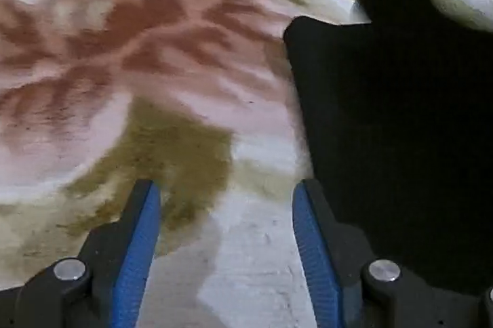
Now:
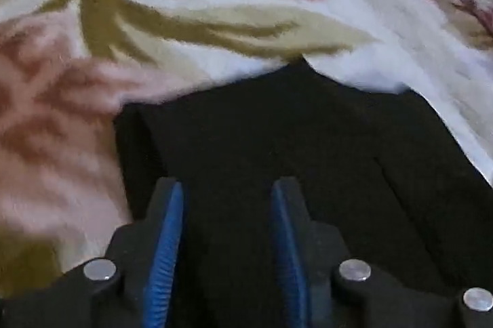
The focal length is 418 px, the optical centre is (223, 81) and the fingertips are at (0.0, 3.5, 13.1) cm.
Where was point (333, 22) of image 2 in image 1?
out of view
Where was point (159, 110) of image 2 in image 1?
[335, 31]
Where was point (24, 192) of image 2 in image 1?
[198, 88]
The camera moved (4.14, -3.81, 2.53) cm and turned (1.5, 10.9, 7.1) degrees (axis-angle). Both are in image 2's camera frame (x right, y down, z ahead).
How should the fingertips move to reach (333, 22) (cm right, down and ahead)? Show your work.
In image 1: out of view, so can't triangulate
Depth by eye: about 34.6 cm
Right of the camera: about 9.4 cm
Down from the camera: about -5.1 cm
From the fingertips = (right, down, depth) - fingertips = (9.4, -5.1, 34.6) - (0.0, 3.5, 13.1) = (9.4, -8.6, 21.5) cm
If I closed now, would that point be between the fingertips? no
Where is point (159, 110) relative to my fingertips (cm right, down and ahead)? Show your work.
In image 1: (335, 31)
Lens distortion: small
Corrected for the turn = (335, 31) rotated by (-1.5, -10.9, -7.1) degrees = (247, 35)
Shift in x = 247 - 159 = 88 px
Pixels from centre = 247 - 223 = 24 px
Depth = (focal length * move right - pixels from centre * move ahead) / shift = (418 * 4.14 - 24 * 2.53) / 88 = (1730.52 - 60.72) / 88 = 1669.8 / 88 = 19.0 cm
Right of the camera = (x - centre x) * depth / focal length = (159 - 223) * 19.0 / 418 = -2.9 cm
Down from the camera = (y - centre y) * depth / focal length = (110 - 81) * 19.0 / 418 = 1.3 cm
From the fingertips = (right, down, depth) - fingertips = (-2.9, 1.3, 19.0) - (0.0, 3.5, 13.1) = (-2.9, -2.2, 5.9) cm
If I closed now, would that point be between the fingertips? no
